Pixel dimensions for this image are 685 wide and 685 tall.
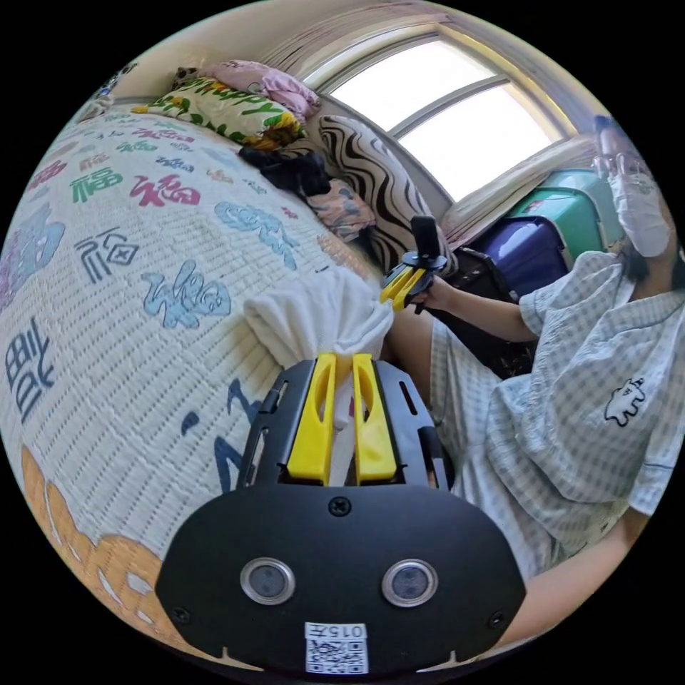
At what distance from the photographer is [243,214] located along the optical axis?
0.323 metres

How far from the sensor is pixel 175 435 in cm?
11.6

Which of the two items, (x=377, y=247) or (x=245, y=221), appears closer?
(x=245, y=221)

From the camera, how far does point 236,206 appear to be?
319mm

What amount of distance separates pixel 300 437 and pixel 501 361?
1.177m

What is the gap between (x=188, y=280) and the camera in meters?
0.183

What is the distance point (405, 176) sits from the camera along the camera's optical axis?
0.753 metres

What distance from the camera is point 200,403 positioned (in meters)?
0.146

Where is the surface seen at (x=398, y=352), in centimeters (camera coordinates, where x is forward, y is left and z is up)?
(61.5, -16.5, -0.8)

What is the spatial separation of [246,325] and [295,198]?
680 mm

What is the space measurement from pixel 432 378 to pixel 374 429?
18.68 inches

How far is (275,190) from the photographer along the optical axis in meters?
0.521

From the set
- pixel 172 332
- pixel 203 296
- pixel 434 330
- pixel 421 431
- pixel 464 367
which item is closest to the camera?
pixel 421 431

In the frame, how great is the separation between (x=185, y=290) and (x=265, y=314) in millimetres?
100

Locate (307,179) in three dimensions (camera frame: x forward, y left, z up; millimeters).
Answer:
(615, 151, 675)

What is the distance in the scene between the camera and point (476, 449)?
32.3 cm

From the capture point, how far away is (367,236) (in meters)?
0.837

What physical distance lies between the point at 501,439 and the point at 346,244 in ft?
2.548

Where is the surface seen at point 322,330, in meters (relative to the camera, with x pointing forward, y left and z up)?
(0.233, 0.028, 0.023)

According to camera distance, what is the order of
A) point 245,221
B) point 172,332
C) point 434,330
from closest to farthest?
point 172,332, point 245,221, point 434,330

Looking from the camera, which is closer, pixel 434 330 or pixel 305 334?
pixel 305 334

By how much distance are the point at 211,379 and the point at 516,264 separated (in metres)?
1.175

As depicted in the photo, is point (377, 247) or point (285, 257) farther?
point (377, 247)
